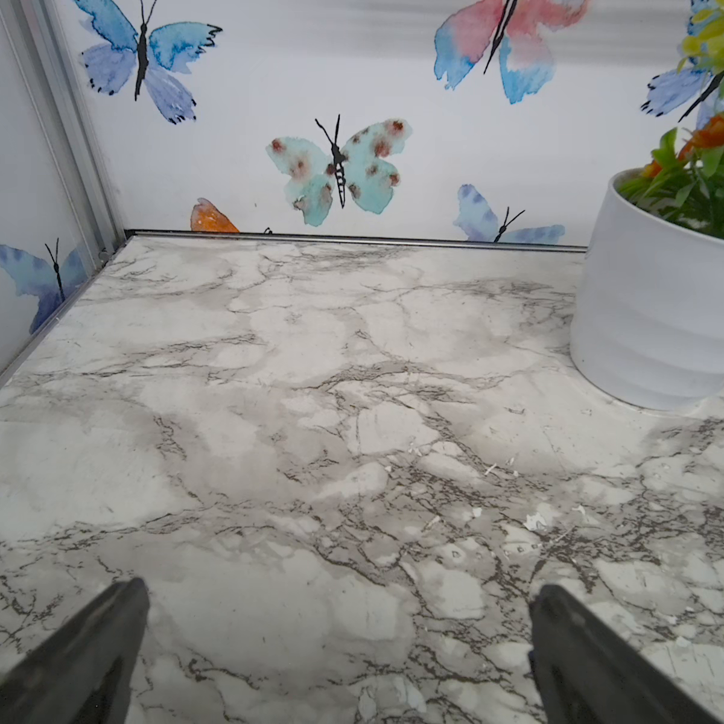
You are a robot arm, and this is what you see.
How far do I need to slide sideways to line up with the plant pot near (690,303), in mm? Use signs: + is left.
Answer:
-192
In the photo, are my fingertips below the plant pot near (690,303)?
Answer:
yes
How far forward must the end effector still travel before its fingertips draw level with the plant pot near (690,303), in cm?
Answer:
14.6
